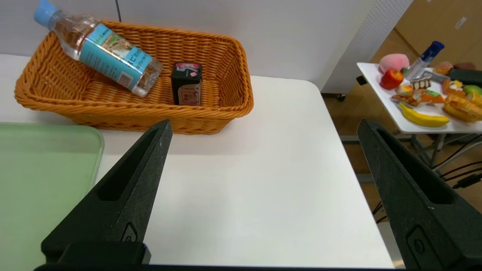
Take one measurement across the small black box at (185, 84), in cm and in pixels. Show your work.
Actual span ≈ 4.1 cm
Edges: (171, 84), (200, 84)
Apparent span = 200 - 171 = 29 px
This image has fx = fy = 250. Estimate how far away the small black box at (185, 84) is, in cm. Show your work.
Depth = focal length × actual span / apparent span = 250 × 4.1 / 29 = 35.3 cm
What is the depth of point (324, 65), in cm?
55.7
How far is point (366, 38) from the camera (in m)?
1.338
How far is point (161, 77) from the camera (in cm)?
46.9
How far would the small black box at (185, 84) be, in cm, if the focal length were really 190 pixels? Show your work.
Depth = focal length × actual span / apparent span = 190 × 4.1 / 29 = 26.9 cm
